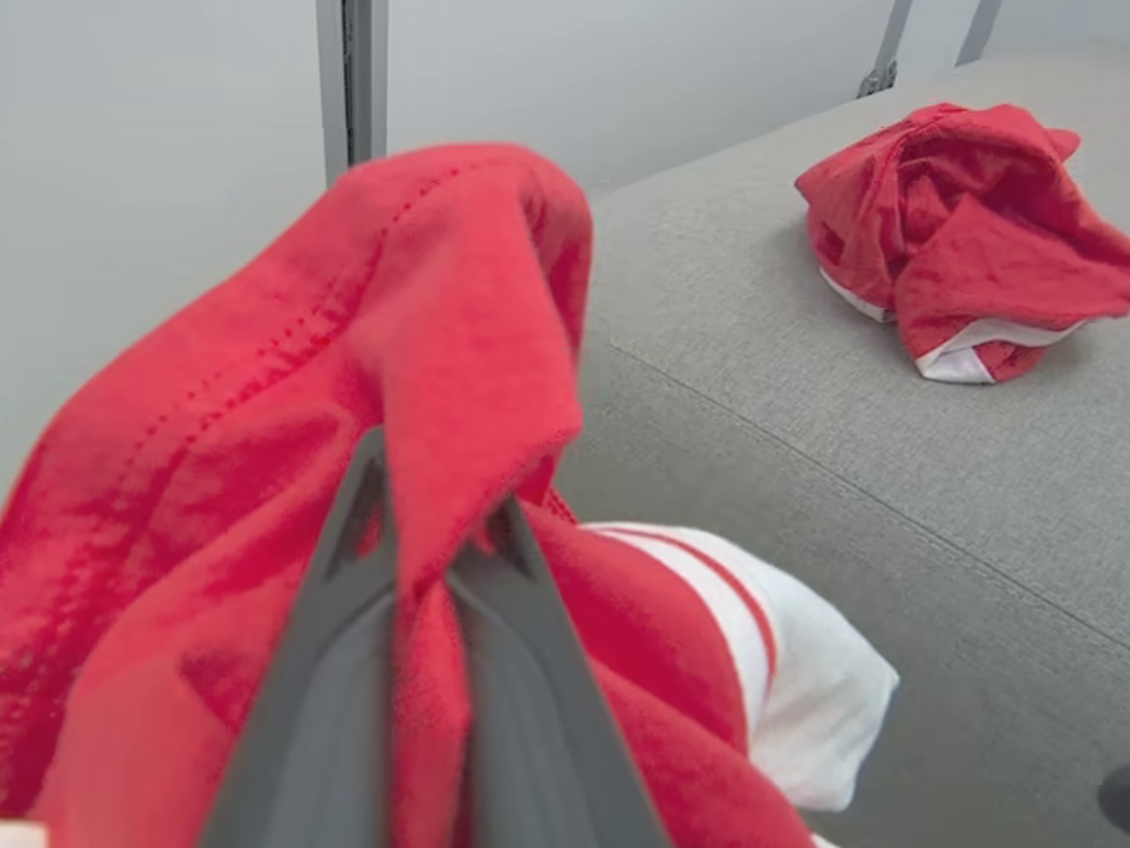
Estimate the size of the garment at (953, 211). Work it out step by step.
Actual size ≈ 14.1 cm
Edge pixels: (902, 122), (1038, 360)
Size in pixels = sqrt((1038 - 902)^2 + (360 - 122)^2) = 274 px
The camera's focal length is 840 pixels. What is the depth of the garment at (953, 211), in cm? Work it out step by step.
Distance = focal length * actual size / size in pixels = 840 * 14.1 / 274 = 43.2 cm
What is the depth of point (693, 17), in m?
1.030
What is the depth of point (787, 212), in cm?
57.9
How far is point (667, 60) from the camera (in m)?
1.036
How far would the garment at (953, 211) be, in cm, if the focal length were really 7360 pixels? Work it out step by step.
Distance = focal length * actual size / size in pixels = 7360 * 14.1 / 274 = 378.7 cm
